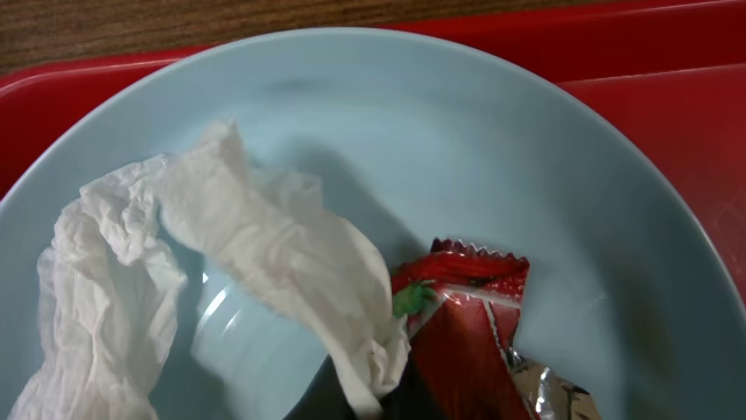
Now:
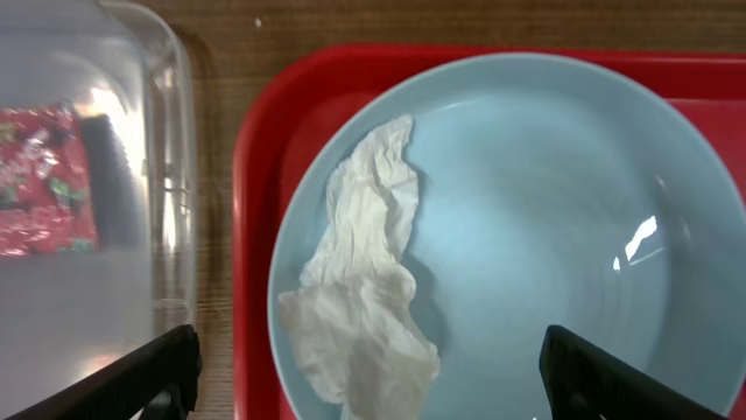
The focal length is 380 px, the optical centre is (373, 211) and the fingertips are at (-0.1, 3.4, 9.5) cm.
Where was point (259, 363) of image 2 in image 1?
out of view
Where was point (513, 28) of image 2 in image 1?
[318, 14]
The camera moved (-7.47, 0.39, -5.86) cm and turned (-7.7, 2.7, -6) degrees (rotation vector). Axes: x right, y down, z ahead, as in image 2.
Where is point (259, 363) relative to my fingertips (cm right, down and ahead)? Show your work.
Match in image 1: out of view, so can't triangulate
Depth ≈ 15.4 cm
Right of the camera = (x - centre x) · depth / focal length = (259 - 373) · 15.4 / 380 = -4.6 cm
Down from the camera = (y - centre y) · depth / focal length = (363 - 211) · 15.4 / 380 = 6.2 cm
Offset = (right, down, depth) - fingertips = (-4.6, 6.2, 15.4) - (-0.1, 3.4, 9.5) = (-4.5, 2.8, 5.9) cm
Between the fingers? no
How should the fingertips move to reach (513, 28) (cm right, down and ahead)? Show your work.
Match in image 1: (318, 14)
Lens distortion: small
With the camera's turn undone = (318, 14) rotated by (7.7, -2.7, 6) degrees = (320, -64)
Parallax in x = 320 - 513 = -193 px
Pixels from centre = 320 - 373 = -53 px
Depth = (focal length · move right - pixels from centre · move ahead) / parallax = (380 · (-7.47) - (-53) · (-5.86)) / (-193) = (-2838.6 - 310.58) / (-193) = -3149.18 / (-193) = 16.3 cm
Right of the camera = (x - centre x) · depth / focal length = (513 - 373) · 16.3 / 380 = 6.0 cm
Down from the camera = (y - centre y) · depth / focal length = (28 - 211) · 16.3 / 380 = -7.8 cm
Offset = (right, down, depth) - fingertips = (6.0, -7.8, 16.3) - (-0.1, 3.4, 9.5) = (6.1, -11.2, 6.8) cm
Between the fingers? no
